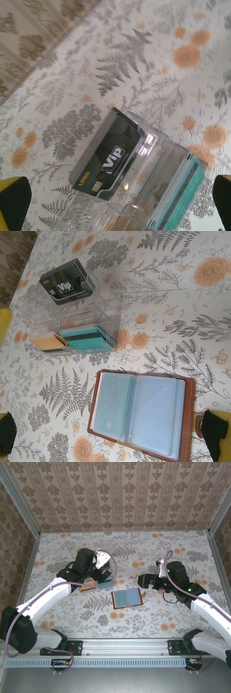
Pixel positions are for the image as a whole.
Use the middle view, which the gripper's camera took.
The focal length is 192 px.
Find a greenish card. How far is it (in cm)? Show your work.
Location: (110, 411)
Endpoints: (107, 435), (117, 374)
Size in pixels = sqrt((117 - 107)**2 + (435 - 374)**2) = 62 px
Real size ~ 9.3 cm
Distance from the camera = focal length * real size / size in pixels = 192 * 9.3 / 62 = 28.8 cm
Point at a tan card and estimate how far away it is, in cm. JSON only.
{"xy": [49, 343], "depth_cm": 38.0}
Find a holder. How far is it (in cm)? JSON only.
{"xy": [142, 418], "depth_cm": 26.1}
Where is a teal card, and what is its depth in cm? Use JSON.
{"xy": [86, 340], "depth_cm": 33.2}
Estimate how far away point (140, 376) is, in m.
0.283
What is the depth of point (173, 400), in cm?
24.2
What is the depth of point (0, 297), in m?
0.697
